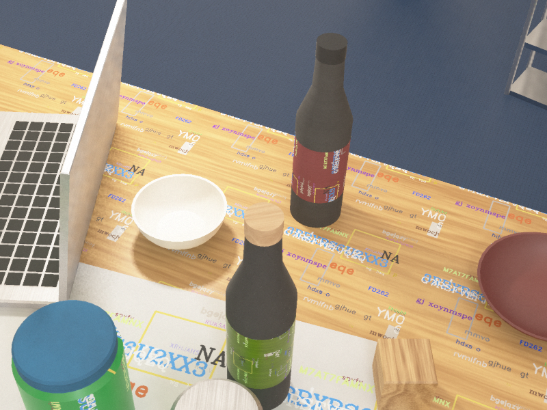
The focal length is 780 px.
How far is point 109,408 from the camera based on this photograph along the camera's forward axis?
24.91 inches

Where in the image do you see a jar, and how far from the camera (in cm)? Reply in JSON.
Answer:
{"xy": [71, 359], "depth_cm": 60.0}

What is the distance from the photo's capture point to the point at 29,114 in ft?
3.287

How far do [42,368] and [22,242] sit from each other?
0.931 ft

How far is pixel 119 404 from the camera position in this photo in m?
0.644

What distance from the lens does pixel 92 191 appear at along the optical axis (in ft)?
2.816

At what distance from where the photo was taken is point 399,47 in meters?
2.772

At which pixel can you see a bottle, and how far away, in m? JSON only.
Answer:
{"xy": [322, 139], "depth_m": 0.800}

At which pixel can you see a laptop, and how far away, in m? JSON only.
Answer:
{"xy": [38, 182], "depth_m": 0.914}

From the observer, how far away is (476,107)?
253.9 centimetres

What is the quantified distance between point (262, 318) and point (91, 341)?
136 millimetres

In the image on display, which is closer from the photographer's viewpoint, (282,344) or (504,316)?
(282,344)

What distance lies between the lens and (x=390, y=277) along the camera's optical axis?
845 mm

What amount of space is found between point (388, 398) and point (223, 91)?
6.367 feet

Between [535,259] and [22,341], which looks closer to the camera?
[22,341]

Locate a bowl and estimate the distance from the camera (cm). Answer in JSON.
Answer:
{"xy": [179, 210], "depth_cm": 90.0}

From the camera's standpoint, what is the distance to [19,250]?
838mm

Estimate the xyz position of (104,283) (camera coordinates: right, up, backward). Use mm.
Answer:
(-179, -83, -826)

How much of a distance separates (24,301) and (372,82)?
6.517ft

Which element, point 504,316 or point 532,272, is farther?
point 532,272

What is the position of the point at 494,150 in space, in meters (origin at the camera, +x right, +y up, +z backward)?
(0.679, 0.167, -2.390)
